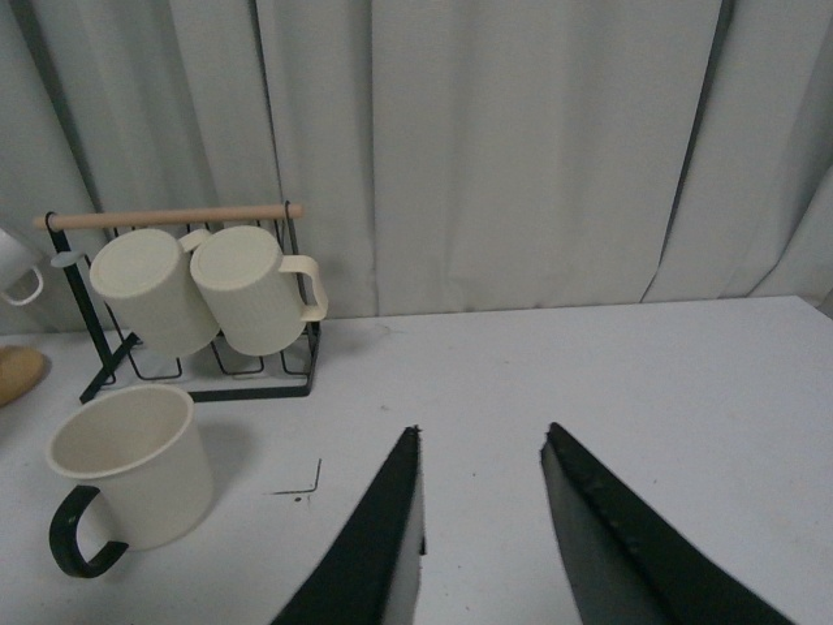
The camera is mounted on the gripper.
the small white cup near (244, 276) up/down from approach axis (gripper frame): down 11 centimetres
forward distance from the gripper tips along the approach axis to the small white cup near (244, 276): 30 centimetres
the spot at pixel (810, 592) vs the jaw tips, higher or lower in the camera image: lower
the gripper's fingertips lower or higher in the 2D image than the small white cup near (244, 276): lower
